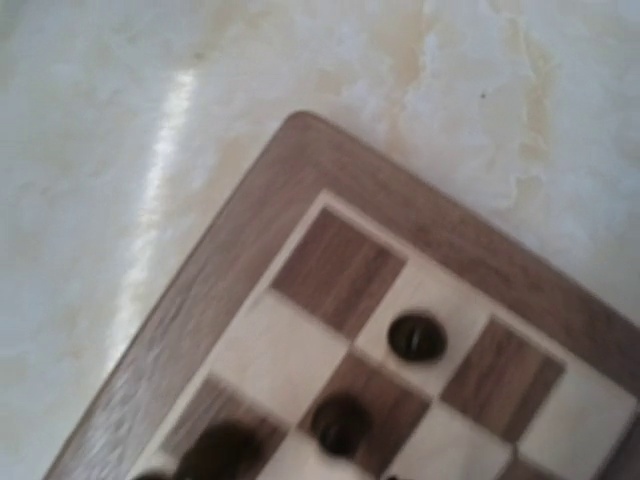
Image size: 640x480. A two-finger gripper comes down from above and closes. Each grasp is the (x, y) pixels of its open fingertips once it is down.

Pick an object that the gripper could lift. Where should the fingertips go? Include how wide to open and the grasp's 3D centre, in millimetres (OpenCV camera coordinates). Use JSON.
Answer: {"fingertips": [[334, 367], [342, 475]], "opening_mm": 31, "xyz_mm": [6, 51, 138]}

